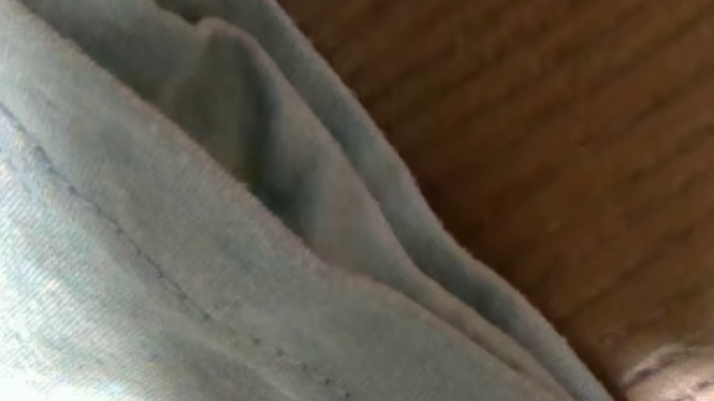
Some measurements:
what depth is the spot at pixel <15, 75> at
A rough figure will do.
Somewhere near 9 cm.
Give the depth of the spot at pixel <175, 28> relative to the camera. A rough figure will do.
Somewhere near 8 cm.
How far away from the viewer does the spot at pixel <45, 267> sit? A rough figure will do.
Around 9 cm.
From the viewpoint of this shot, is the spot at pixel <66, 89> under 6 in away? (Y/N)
Y.
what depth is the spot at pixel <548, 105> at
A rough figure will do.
I'd estimate 8 cm.
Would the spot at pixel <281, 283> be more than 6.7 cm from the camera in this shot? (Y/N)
Y.
